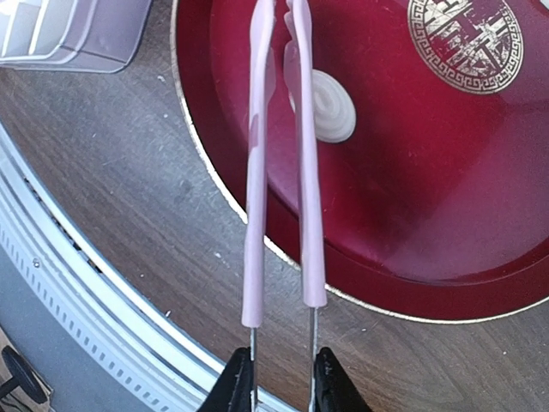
Q1. how far sideways is the red plate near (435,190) from the tool tip
In m, please. No need to be exact. Just the number. Count right as positive.
A1. 0.08

Q2. How much should the hand move up or down, in its own frame, to line up with the red plate in m? No need to be exact. Just the number. Count up as positive.
A2. 0.04

Q3. From where this photo was taken, how far away is the red plate in m? No need to be exact. Just the number.
A3. 0.13

